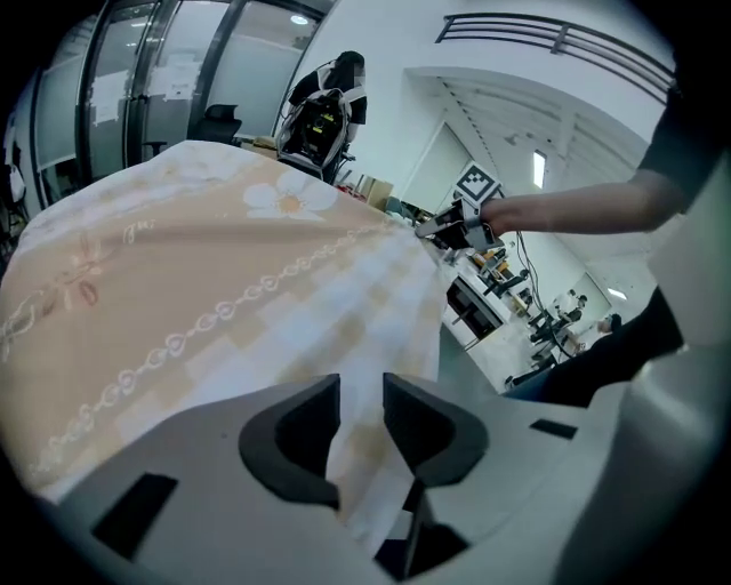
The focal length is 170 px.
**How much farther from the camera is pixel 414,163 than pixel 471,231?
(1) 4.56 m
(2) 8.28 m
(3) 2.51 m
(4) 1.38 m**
(3)

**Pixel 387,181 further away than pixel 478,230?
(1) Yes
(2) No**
(1)

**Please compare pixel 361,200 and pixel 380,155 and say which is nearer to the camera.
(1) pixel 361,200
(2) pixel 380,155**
(1)

